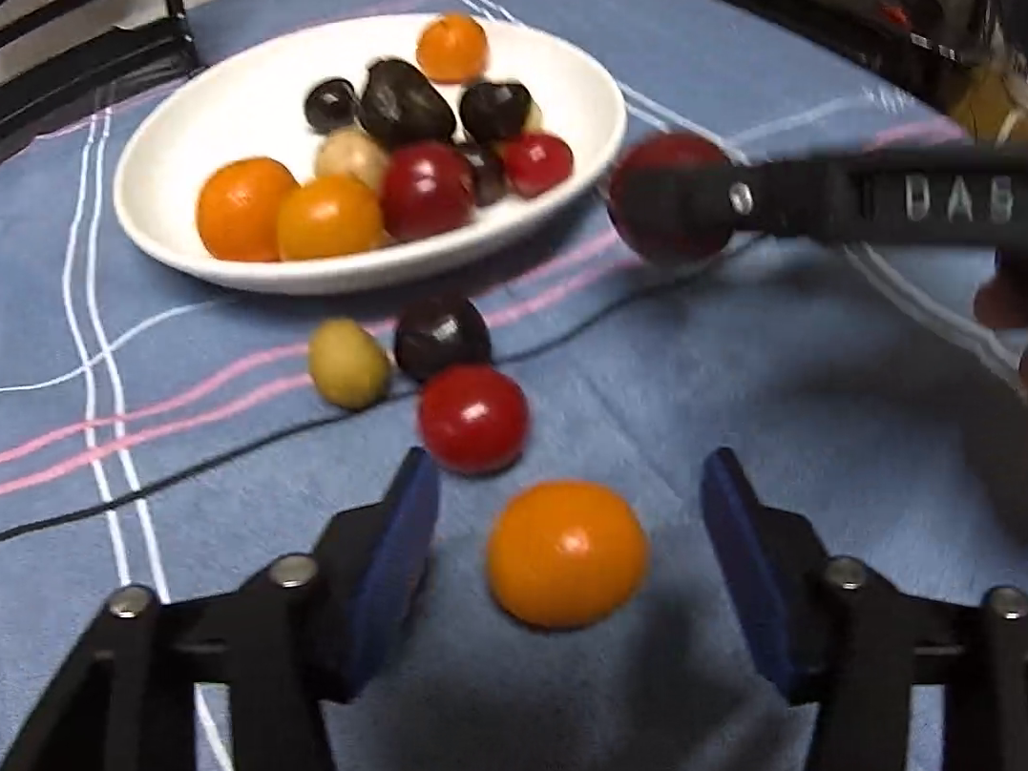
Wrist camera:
Operator: Would you mind estimating how wide the red fruit at (x=470, y=420) is?
Options: 0.147 meters | 0.068 meters | 0.031 meters
Robot: 0.031 meters
Operator: Which sits closer to the camera, the small orange at (x=566, y=552) or the dark plum at (x=441, y=338), in this frame?
Options: the dark plum | the small orange
Robot: the small orange
Operator: Which is at less depth: the yellow fruit at (x=348, y=363) or the white oval plate at (x=187, y=152)?
Options: the white oval plate | the yellow fruit
Robot: the yellow fruit
Operator: From this vantage point, how far off is the red fruit at (x=470, y=420)?
Options: 0.052 meters | 0.089 meters | 0.153 meters | 0.030 meters
Robot: 0.153 meters
